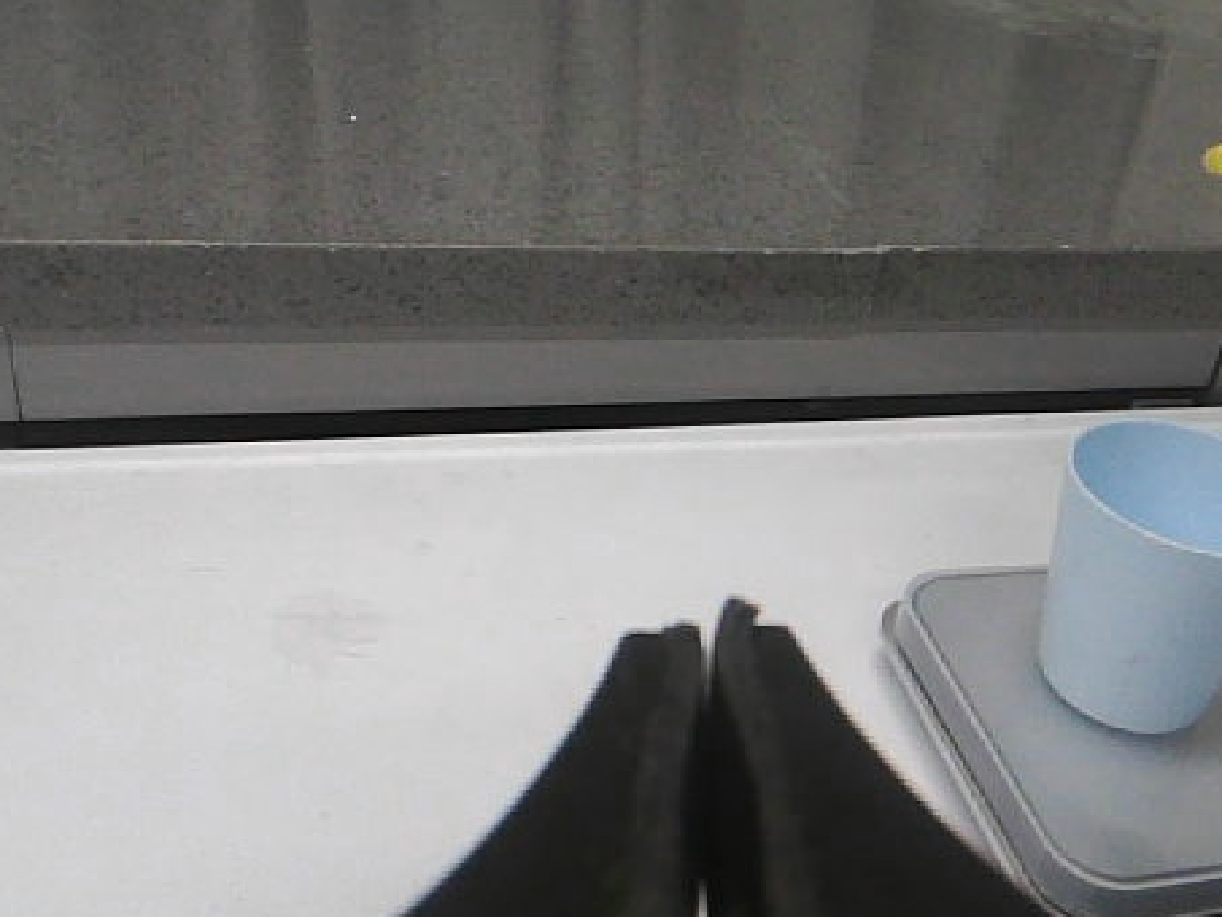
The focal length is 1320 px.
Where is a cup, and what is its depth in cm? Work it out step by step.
Position in the image: (1128, 659)
Endpoints: (1082, 709), (1218, 437)
Size in pixels = √((1218 − 1082)² + (709 − 437)²) = 304 px
Real size ≈ 10.1 cm
Depth = focal length × real size / size in pixels = 1320 × 10.1 / 304 = 43.9 cm
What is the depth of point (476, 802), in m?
0.43
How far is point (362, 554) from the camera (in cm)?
53.0
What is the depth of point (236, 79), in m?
0.72
